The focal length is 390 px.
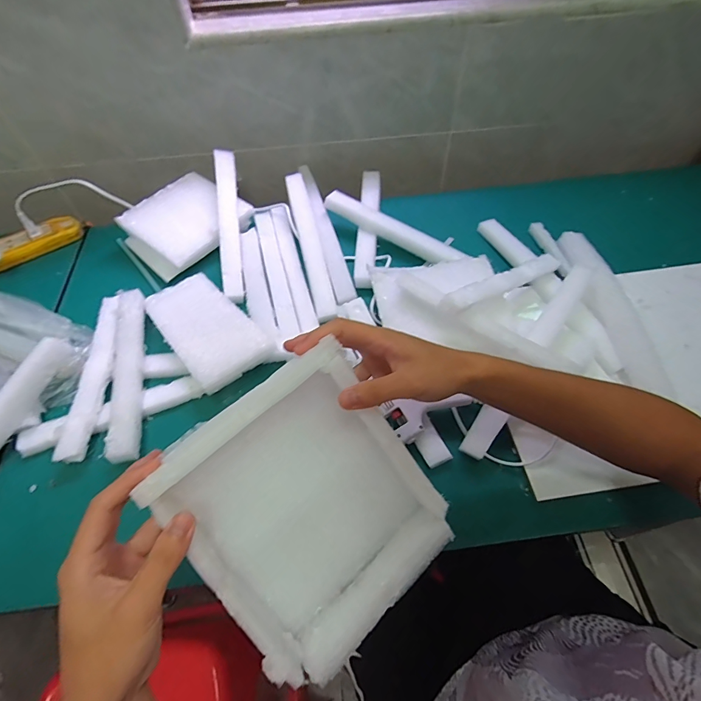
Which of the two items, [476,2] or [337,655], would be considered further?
[476,2]

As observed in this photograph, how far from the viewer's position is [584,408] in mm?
346

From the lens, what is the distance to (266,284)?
0.61 m

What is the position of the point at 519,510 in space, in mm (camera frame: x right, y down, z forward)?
(187, 176, 434)

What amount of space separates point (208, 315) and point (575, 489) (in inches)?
20.12

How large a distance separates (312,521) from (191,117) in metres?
0.74

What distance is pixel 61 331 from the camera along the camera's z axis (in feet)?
1.88

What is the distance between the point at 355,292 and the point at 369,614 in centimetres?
40.4

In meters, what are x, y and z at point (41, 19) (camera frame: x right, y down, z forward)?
(-0.484, -0.518, 0.607)

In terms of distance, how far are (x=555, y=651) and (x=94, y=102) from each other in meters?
1.03

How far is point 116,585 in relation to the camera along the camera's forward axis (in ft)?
0.81

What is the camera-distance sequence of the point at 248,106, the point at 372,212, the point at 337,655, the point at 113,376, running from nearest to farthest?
the point at 337,655
the point at 113,376
the point at 372,212
the point at 248,106

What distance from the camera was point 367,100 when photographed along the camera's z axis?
2.546 ft

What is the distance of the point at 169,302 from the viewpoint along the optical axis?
22.92 inches

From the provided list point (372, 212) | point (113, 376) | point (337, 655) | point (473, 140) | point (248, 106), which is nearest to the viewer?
point (337, 655)

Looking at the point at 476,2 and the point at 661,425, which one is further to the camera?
the point at 476,2

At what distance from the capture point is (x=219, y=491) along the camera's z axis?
0.31 metres

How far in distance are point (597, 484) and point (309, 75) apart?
0.81m

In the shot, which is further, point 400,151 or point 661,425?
point 400,151

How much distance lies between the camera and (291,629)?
322 millimetres

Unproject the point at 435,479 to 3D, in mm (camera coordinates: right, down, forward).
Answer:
(97, 148, 451)

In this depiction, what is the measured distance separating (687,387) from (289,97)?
80.7 cm

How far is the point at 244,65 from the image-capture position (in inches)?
26.85
